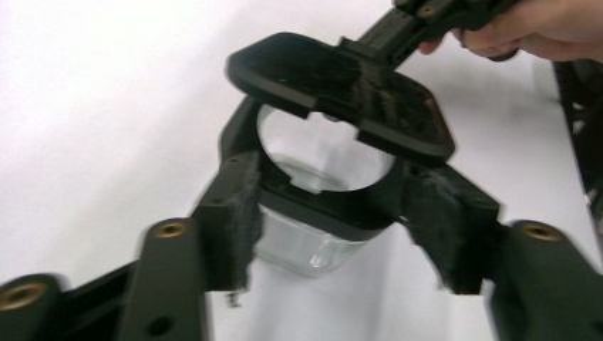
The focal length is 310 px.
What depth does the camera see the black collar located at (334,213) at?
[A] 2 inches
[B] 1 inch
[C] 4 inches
C

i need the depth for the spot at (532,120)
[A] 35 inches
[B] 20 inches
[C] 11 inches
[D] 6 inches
C

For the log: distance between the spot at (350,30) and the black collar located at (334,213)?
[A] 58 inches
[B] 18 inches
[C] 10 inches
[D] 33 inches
C

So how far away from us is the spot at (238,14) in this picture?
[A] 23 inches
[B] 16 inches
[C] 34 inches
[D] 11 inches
D

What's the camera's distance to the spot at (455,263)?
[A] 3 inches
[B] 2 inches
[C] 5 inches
A

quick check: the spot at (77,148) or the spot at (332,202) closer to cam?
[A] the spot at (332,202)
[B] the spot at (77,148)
A

